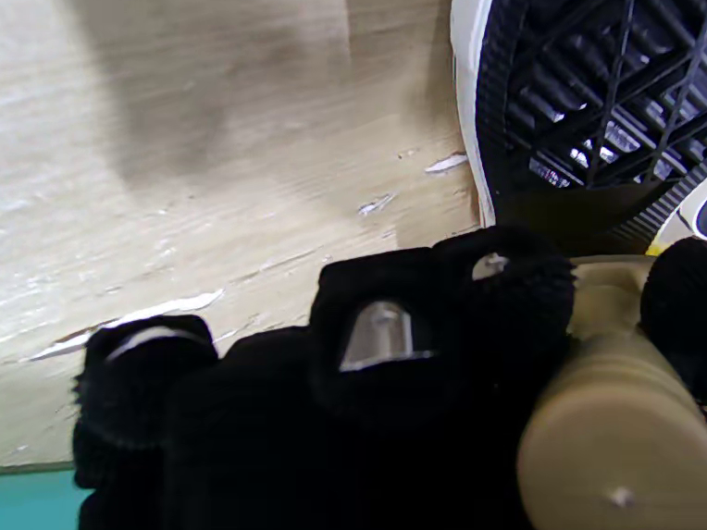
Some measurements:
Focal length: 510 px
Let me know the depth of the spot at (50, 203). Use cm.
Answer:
12.0
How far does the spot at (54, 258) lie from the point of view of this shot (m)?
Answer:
0.136
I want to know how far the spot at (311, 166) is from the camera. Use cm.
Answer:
15.4
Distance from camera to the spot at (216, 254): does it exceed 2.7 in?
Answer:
yes
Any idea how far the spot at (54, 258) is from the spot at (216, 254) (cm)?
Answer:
4.6
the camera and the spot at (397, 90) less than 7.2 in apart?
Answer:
yes
